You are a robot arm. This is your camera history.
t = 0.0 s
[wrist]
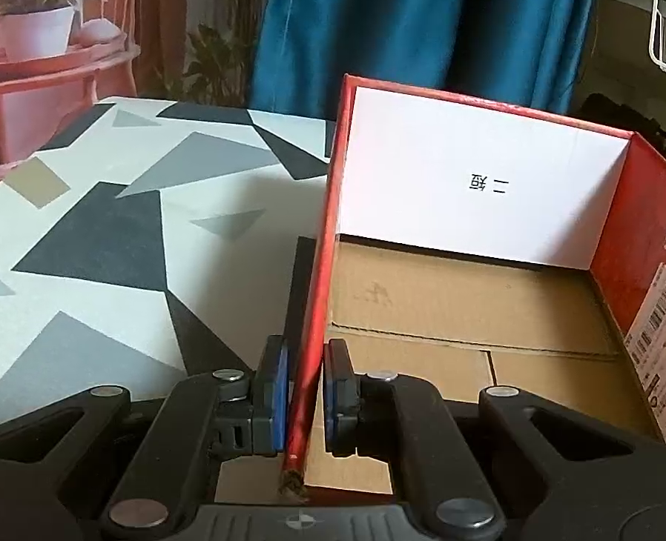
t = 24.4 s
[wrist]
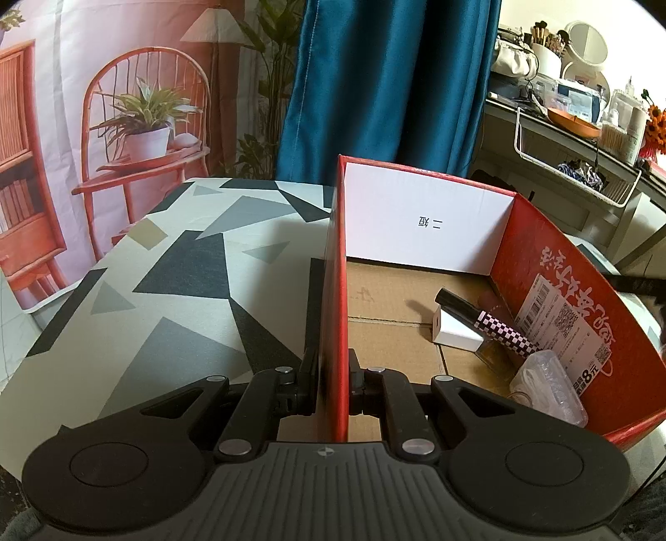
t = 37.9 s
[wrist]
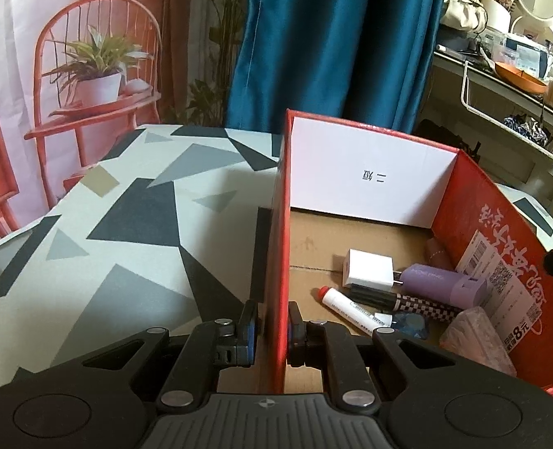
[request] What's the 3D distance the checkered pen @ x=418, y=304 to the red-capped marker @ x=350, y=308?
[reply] 75 millimetres
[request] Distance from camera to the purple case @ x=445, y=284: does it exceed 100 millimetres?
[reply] yep
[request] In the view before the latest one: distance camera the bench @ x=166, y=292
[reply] 307 millimetres
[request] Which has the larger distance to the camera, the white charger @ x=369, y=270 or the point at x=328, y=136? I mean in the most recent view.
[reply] the point at x=328, y=136
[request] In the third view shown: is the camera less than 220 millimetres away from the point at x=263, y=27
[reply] nope
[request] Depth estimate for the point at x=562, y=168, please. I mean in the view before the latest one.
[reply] 577 millimetres
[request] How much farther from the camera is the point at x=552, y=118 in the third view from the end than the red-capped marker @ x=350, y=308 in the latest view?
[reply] 110 millimetres
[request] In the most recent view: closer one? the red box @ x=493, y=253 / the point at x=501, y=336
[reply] the point at x=501, y=336
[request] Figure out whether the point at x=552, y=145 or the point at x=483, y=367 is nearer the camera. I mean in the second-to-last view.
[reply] the point at x=483, y=367
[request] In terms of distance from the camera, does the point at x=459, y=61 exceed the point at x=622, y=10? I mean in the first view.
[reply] nope
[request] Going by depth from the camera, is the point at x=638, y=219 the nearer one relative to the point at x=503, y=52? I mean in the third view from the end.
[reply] yep
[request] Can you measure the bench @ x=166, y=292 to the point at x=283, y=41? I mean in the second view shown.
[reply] 1106 millimetres
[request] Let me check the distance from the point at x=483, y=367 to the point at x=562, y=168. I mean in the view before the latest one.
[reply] 650 millimetres
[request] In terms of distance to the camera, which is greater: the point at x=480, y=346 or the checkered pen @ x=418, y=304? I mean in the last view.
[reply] the checkered pen @ x=418, y=304
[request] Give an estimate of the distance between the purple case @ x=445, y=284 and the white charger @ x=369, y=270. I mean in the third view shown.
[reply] 81 millimetres
